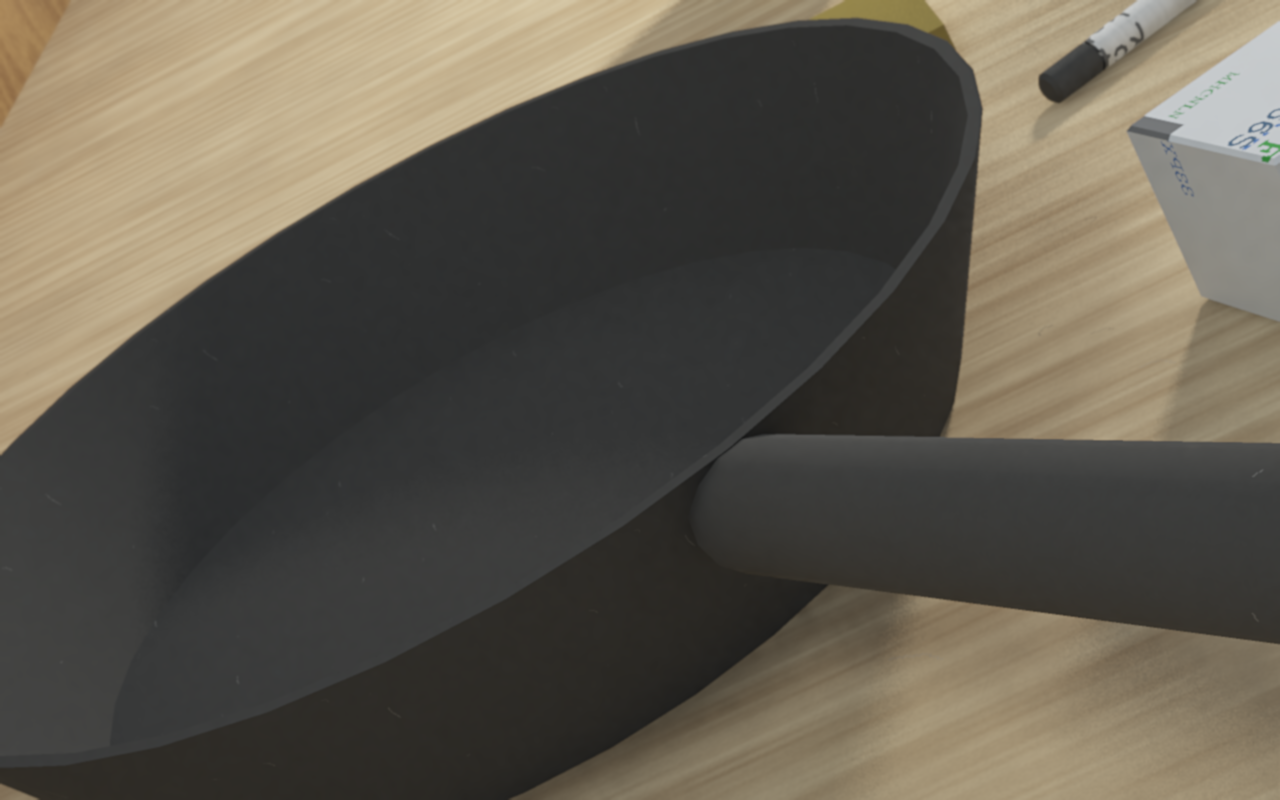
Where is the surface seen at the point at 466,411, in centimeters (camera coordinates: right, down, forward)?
(-3.9, 0.3, 57.4)

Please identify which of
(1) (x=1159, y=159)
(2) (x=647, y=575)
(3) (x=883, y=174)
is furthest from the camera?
(3) (x=883, y=174)

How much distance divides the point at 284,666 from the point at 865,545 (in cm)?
19.1

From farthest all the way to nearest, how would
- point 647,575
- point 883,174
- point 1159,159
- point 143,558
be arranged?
point 143,558, point 883,174, point 1159,159, point 647,575

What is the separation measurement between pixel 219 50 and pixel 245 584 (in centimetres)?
50.8

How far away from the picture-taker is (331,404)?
1.968ft

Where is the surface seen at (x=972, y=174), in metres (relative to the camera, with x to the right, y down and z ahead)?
(0.058, -0.039, 0.448)

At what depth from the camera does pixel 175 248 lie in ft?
2.665

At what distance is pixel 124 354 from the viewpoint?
591 mm

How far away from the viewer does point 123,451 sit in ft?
1.905

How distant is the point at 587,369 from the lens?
56.1 centimetres

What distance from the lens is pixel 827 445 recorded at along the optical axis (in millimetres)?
371

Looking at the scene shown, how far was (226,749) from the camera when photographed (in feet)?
1.338

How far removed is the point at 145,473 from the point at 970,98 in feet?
0.705

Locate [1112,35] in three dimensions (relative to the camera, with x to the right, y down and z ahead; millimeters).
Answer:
(105, -81, 571)

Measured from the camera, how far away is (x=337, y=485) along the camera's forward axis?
57.4 centimetres

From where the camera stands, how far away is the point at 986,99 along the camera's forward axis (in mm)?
593

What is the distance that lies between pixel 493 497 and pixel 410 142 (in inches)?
10.99

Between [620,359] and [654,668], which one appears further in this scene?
[620,359]

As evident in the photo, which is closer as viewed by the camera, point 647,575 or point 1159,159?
point 647,575

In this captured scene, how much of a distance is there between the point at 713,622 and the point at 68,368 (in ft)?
1.260

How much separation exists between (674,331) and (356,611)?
95 millimetres

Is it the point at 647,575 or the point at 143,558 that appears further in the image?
the point at 143,558
